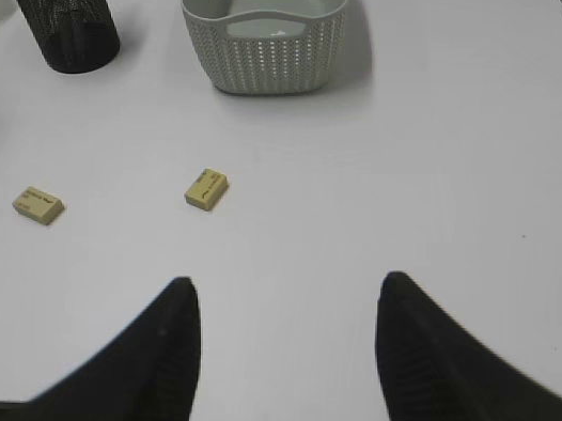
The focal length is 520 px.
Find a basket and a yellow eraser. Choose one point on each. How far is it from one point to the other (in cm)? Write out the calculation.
Basket: pixel (249, 57), depth ≈ 44.5 cm
Yellow eraser: pixel (41, 206), depth ≈ 40.5 cm
Gap across the image ≈ 20.1 cm
Depth gap = 44.5 - 40.5 = 4.0 cm
Straight-line distance = sqrt(gap across the image^2 + depth gap^2) = sqrt(20.1^2 + 4.0^2) = 20.5 cm
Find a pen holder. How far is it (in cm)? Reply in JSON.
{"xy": [62, 1], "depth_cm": 47.0}
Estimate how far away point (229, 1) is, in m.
0.58
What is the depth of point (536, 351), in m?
0.33
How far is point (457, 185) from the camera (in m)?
0.42
